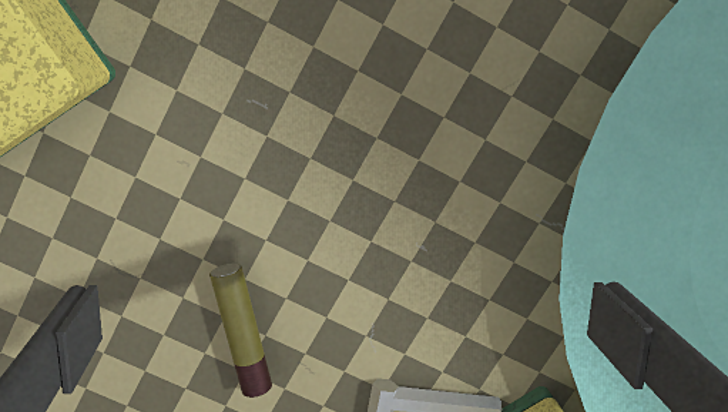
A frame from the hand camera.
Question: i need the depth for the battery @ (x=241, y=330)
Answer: Approx. 20.8 cm.

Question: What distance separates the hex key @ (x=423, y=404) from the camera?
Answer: Approx. 22.7 cm.

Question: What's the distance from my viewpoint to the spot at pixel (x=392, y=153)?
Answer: Approx. 20.8 cm.

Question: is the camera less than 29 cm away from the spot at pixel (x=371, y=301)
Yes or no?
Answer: Yes.

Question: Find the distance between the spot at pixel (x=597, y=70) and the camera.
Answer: Approx. 20.8 cm.

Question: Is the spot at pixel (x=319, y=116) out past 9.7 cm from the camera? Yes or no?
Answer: Yes.

